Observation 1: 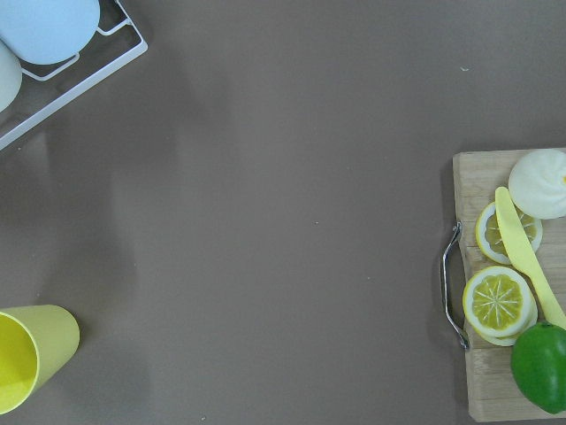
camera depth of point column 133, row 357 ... 37.3 centimeters.
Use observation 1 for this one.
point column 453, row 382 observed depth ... 37.1 centimeters.
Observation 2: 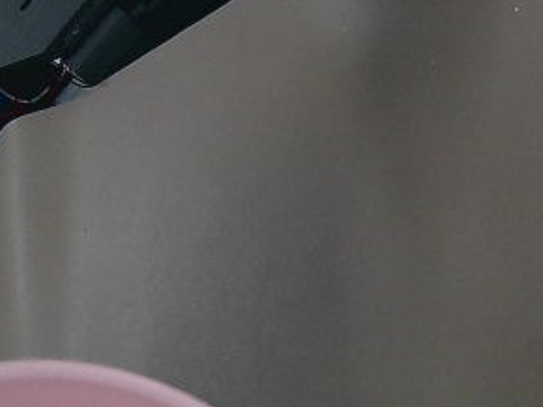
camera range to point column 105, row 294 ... 50.0 centimeters.
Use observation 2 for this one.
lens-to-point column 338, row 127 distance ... 42.6 centimeters.
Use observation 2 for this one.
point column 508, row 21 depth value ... 38.2 centimeters.
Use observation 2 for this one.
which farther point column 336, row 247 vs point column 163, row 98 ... Point column 163, row 98.
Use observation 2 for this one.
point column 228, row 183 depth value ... 46.5 centimeters.
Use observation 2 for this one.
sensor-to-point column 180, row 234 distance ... 47.6 centimeters.
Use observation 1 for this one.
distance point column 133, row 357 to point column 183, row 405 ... 6.3 centimeters.
